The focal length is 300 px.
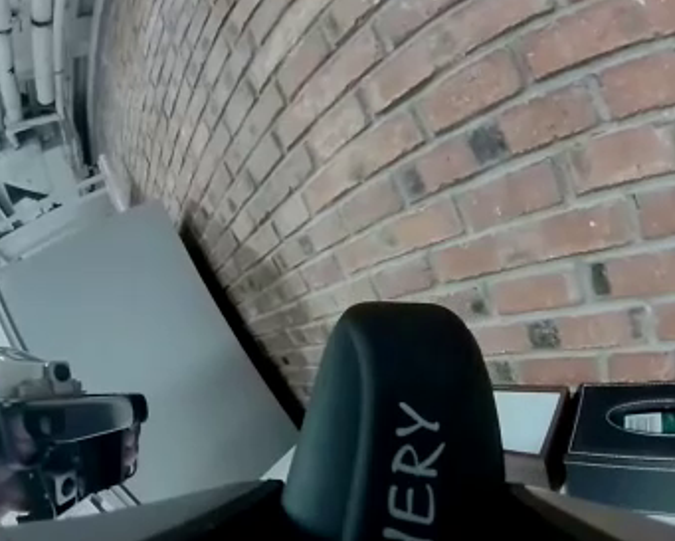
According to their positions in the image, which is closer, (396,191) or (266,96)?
(396,191)

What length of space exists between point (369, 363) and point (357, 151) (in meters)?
0.378

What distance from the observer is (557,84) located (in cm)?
22.3

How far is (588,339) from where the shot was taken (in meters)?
0.268

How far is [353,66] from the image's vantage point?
1.223ft

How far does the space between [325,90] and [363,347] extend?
42.4 cm

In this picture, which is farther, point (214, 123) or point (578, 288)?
point (214, 123)

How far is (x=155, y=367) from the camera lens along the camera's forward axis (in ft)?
2.399

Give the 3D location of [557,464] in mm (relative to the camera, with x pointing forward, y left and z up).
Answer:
(229, -244, -211)

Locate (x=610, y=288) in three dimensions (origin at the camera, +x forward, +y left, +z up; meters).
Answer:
(0.238, -0.286, -0.004)

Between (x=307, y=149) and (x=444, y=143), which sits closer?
(x=444, y=143)

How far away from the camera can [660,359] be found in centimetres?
20.5

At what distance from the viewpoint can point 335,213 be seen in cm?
49.6

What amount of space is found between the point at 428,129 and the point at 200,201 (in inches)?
27.69

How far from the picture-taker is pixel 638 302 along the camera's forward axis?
0.217 meters

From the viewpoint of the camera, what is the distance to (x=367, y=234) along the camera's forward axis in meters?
0.468

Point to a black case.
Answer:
(670, 470)

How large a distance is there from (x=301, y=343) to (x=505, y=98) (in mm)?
675
